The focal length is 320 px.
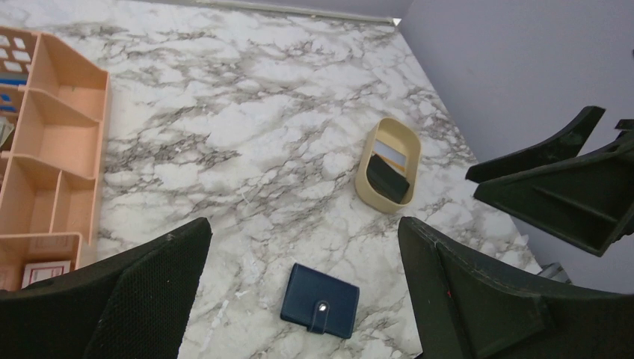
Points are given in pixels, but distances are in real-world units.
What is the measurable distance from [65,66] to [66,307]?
0.469m

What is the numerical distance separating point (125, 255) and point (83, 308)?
0.104 feet

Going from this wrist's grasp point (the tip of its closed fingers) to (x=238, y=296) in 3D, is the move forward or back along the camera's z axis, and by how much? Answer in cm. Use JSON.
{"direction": "forward", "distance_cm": 26.7}

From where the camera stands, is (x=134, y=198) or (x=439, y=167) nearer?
(x=134, y=198)

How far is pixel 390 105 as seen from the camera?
0.725 metres

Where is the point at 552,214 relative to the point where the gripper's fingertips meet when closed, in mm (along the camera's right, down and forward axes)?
(165, 2, 68)

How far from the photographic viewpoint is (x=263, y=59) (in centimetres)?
62.1

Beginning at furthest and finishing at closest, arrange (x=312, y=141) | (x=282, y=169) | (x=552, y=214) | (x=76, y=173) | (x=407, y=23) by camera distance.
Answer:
(x=407, y=23) > (x=312, y=141) > (x=282, y=169) > (x=76, y=173) > (x=552, y=214)

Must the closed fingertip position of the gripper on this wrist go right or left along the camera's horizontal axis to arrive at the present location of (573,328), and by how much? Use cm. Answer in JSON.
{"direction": "right", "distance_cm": 4.8}

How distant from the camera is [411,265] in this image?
131mm

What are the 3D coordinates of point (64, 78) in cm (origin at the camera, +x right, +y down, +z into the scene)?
(-33.2, -13.7, 41.6)

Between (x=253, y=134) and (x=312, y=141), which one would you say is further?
(x=312, y=141)

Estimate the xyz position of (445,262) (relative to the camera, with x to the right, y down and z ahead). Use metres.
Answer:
(0.038, 0.023, 0.097)

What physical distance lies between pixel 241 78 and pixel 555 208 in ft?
1.677

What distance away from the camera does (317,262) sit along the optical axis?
483 millimetres

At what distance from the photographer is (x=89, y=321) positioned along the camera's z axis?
2.74 inches

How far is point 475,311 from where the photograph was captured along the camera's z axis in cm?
7.9

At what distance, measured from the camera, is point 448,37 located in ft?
2.637

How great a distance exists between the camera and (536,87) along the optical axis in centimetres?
66.5

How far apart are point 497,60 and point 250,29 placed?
54.2 cm

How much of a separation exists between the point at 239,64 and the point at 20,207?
0.395 m

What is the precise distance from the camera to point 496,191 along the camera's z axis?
22.8 cm

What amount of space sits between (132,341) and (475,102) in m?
0.850

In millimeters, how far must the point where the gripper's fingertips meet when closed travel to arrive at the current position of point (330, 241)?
367

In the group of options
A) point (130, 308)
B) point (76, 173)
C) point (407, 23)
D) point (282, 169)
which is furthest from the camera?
point (407, 23)

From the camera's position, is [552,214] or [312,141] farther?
[312,141]

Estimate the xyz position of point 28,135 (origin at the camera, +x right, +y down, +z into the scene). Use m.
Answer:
(-0.303, -0.050, 0.333)
